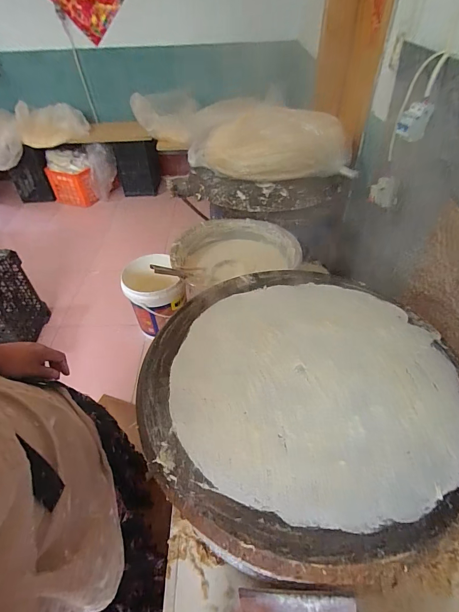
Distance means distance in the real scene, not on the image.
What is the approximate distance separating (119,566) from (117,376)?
55.74 inches

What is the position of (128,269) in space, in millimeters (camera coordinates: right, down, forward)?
(-522, -188, 1722)

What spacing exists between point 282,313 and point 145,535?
59.7cm

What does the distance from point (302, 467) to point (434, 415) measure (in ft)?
0.724

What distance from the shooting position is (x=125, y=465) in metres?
0.845

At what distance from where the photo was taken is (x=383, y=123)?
117.4cm

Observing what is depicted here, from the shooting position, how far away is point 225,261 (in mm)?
1141

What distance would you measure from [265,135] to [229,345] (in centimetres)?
95.8

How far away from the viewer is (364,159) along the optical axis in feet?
4.033

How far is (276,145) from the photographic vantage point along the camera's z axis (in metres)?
1.217

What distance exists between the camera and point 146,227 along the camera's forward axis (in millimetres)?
2621

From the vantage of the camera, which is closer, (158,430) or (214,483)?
(214,483)

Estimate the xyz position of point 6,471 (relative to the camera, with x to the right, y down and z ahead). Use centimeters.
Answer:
(-20.9, 15.6, 30.1)

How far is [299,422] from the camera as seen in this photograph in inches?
19.10

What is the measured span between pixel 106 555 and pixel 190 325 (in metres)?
0.379

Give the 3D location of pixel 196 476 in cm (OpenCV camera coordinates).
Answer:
(-4.5, 23.3, 43.8)

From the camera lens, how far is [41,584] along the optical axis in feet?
1.127

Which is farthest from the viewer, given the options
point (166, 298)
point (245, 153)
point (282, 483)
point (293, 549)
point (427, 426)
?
point (166, 298)

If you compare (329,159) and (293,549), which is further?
(329,159)

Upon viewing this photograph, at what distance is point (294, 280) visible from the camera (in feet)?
2.370

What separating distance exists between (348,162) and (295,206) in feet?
0.927

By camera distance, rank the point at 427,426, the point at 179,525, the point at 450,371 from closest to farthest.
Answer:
the point at 427,426
the point at 450,371
the point at 179,525

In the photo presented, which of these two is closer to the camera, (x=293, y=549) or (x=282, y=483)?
(x=293, y=549)
